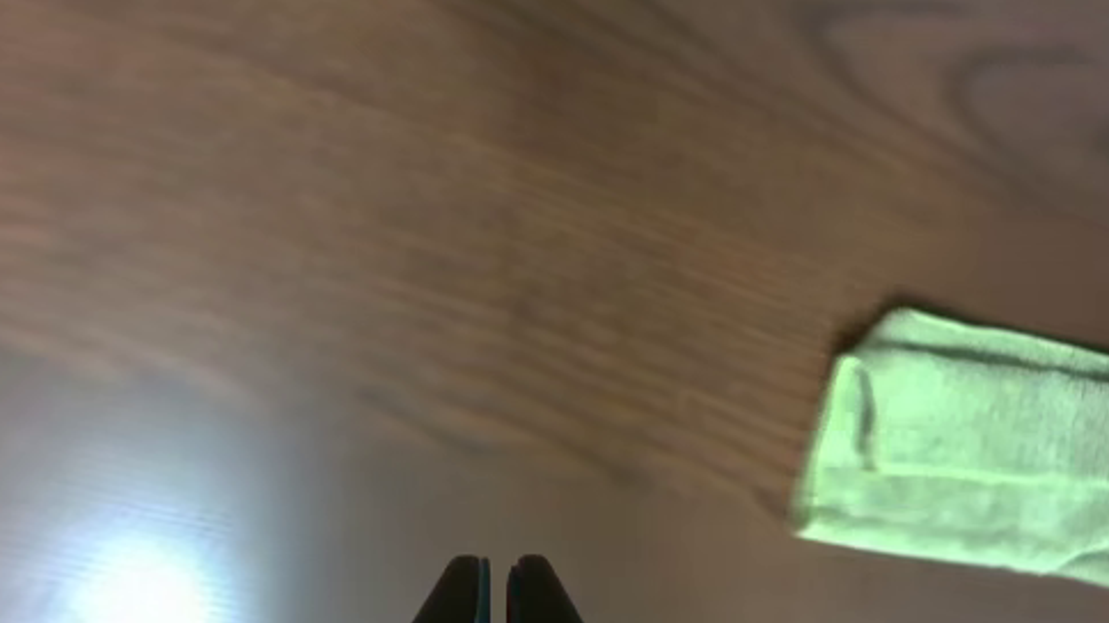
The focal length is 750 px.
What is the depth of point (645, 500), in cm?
37.1
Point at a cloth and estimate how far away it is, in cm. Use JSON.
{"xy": [1016, 454], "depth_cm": 41.6}
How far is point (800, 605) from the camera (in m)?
0.393
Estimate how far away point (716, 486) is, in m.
0.378
